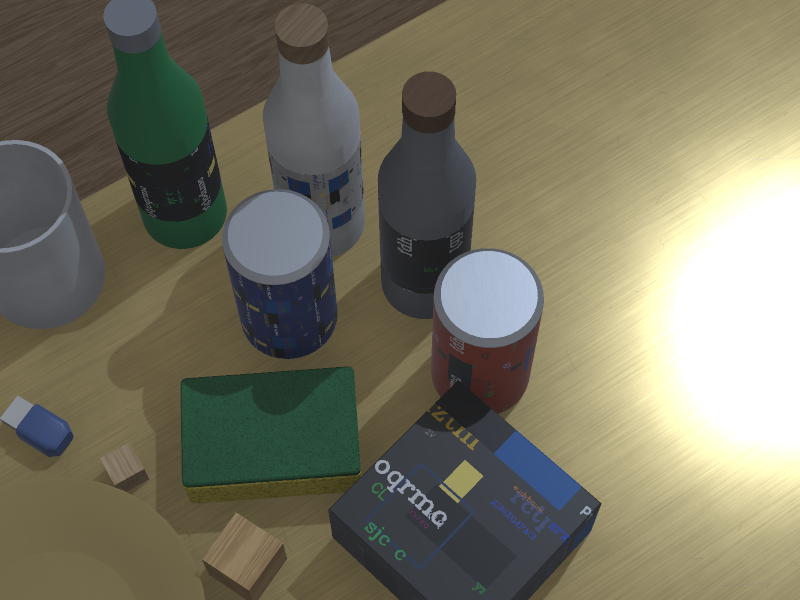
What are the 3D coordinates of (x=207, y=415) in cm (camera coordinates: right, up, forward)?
(-12.2, -7.3, 94.7)

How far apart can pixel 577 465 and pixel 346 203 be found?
0.229m

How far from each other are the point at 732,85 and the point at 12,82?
0.709 metres

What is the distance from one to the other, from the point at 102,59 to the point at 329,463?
2.311 ft

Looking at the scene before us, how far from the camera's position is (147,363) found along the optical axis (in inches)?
39.59

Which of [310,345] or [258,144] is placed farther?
[258,144]

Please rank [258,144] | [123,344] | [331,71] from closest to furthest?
[331,71] → [123,344] → [258,144]

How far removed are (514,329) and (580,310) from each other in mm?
151

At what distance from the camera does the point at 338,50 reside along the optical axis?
1.736 metres

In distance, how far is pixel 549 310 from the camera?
1.021 m

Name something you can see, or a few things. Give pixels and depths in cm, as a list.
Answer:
- box (463, 508): 89.9 cm
- bottle (315, 126): 89.9 cm

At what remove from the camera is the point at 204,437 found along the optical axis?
94.1 cm

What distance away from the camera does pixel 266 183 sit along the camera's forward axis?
106.5 cm

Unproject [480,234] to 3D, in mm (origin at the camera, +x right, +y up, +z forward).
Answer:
(56, 46, 1047)

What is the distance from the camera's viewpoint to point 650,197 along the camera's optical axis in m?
1.059

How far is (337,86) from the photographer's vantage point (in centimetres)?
89.7

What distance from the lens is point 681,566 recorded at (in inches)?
37.16

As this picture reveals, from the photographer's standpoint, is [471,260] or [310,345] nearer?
[471,260]
